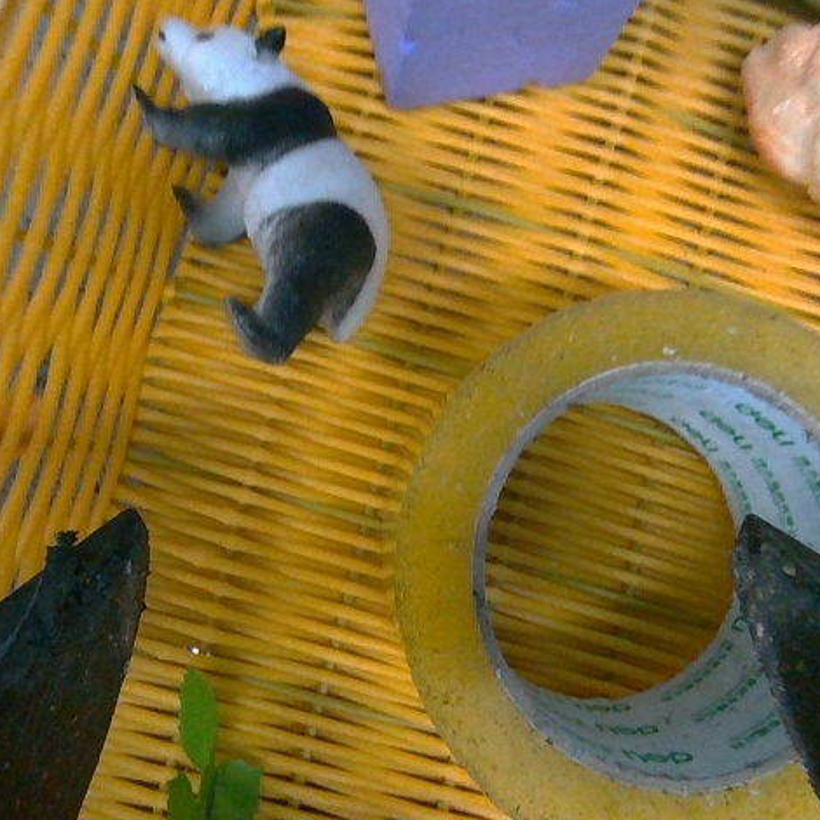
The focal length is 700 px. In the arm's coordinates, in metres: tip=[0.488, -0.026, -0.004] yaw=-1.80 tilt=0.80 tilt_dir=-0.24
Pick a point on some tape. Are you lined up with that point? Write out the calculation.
Tape: pixel (810, 449)
Where the gripper would land if lowered vertically: (419, 552)
Offset right in the picture ≈ 0.080 m
Offset up in the picture ≈ 0.023 m
Picture right, in the arm's axes = (cos(yaw), sin(yaw)) = (cos(-1.80), sin(-1.80)) = (-0.227, -0.974)
Picture up, in the arm's axes = (-sin(yaw), cos(yaw)) = (0.974, -0.227)
Move = offset right * picture right + offset up * picture up = 0.080 * (-0.227, -0.974) + 0.023 * (0.974, -0.227) = (0.004, -0.083) m
Target = tip + move = (0.488, -0.026) + (0.004, -0.083) = (0.492, -0.109) m
Distance to move = sqrt(0.004^2 + (-0.083)^2) = 0.083 m
Lined up (within 0.02 m)? 0.083 >= 0.02, so no
